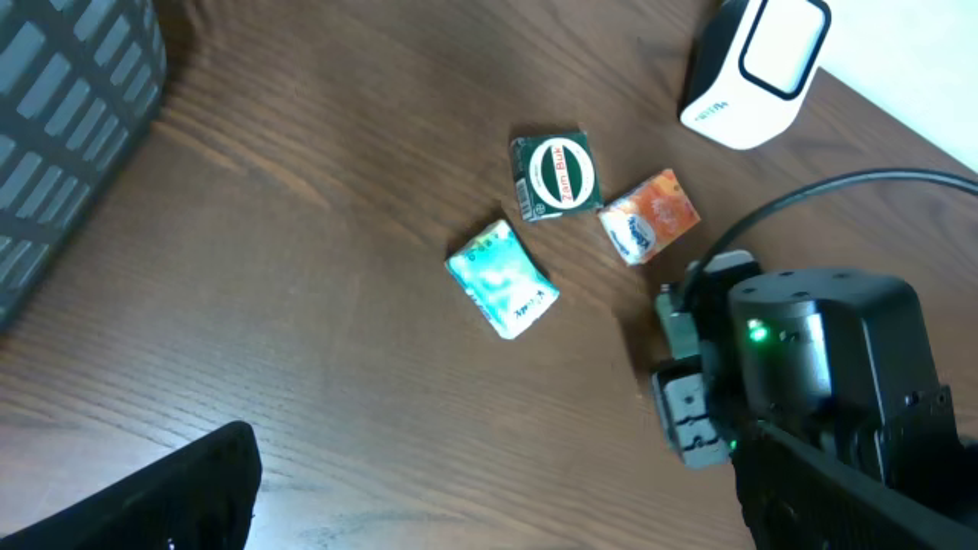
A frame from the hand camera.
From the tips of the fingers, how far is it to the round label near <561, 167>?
32.5 centimetres
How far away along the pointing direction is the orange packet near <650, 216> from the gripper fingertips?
32.3 centimetres
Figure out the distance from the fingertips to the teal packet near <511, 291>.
26.9 centimetres
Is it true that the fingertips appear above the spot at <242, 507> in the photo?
yes
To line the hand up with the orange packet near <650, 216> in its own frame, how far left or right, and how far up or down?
right by 13.1 centimetres / down by 6.5 centimetres
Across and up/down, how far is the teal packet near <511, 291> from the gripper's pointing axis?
right by 1.3 centimetres / down by 9.7 centimetres
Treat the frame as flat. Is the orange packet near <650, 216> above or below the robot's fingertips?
above
